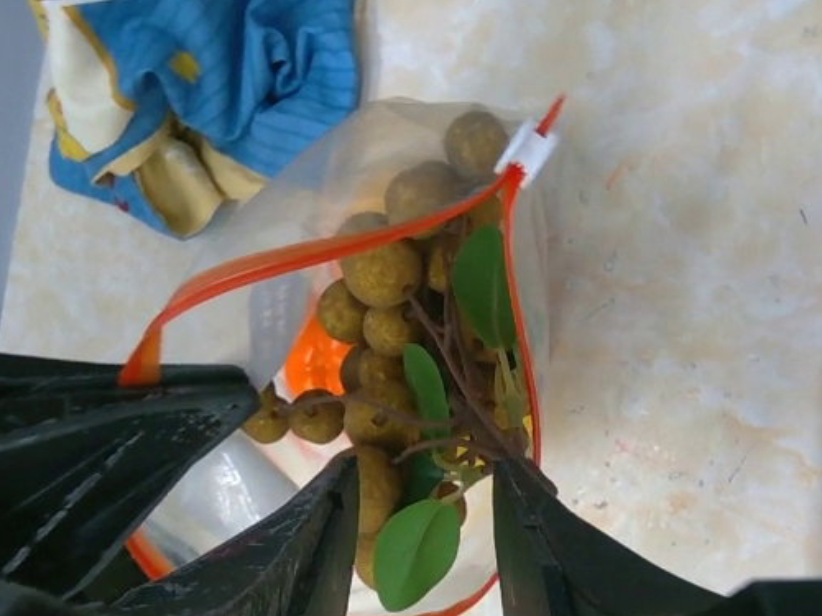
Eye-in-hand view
Question: With the gripper fixed, is moving the bag located at x=372, y=288 to the right what it would take to align them?
Answer: yes

Question: I need the image direction: is the blue cloth located at x=270, y=45 up or down from the bag located at x=372, y=288 in this shot?
Answer: up

Question: The camera is staying still. Which way should the blue cloth located at x=270, y=45 move so it's centred from side to side in the photo?
Answer: right

Question: Does sliding the bag located at x=372, y=288 across to the blue cloth located at x=270, y=45 bring it closer to the camera or take it farther from the camera?
Answer: farther

